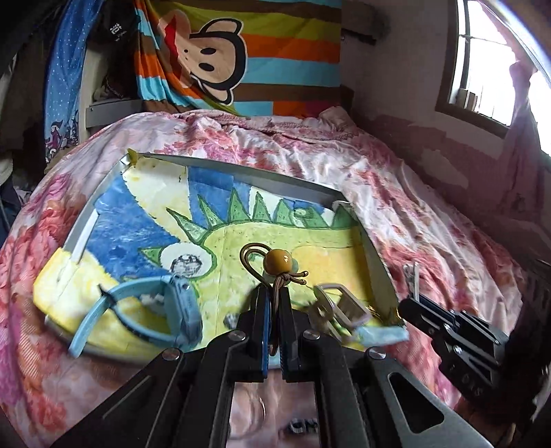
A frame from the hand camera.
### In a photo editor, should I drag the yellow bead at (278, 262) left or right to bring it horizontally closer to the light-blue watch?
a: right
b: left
b

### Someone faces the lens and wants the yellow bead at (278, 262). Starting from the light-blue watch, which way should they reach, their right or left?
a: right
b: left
b

